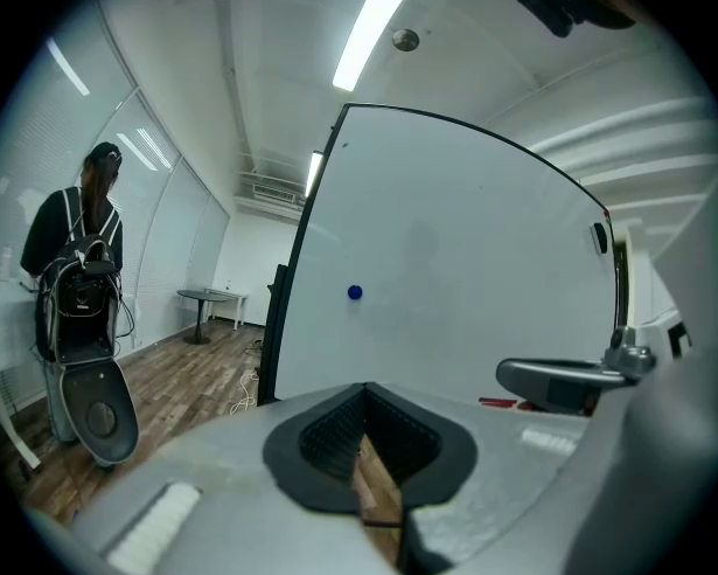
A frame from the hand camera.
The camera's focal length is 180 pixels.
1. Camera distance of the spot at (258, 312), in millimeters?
3854 mm
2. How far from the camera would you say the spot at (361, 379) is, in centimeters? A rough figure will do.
35 cm
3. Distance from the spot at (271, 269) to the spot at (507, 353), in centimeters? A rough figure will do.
442 cm
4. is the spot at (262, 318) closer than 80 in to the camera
no
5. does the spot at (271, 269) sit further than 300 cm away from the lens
yes
